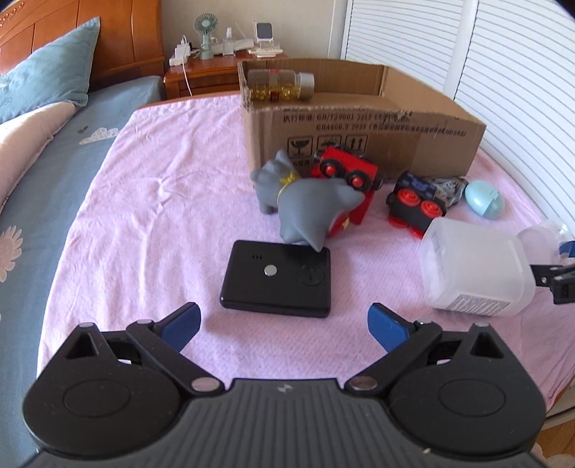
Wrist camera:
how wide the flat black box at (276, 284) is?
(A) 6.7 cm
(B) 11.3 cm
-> (A) 6.7 cm
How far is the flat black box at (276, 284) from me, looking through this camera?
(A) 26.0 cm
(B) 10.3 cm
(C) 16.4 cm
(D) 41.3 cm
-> (C) 16.4 cm
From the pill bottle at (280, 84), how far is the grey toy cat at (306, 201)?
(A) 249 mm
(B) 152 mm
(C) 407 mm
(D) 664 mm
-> (A) 249 mm
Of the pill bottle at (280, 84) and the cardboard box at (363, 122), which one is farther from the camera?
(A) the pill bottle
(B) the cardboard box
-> (A) the pill bottle
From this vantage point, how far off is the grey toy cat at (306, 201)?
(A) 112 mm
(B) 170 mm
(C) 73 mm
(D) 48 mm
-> (B) 170 mm
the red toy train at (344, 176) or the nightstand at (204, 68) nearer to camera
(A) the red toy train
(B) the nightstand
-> (A) the red toy train
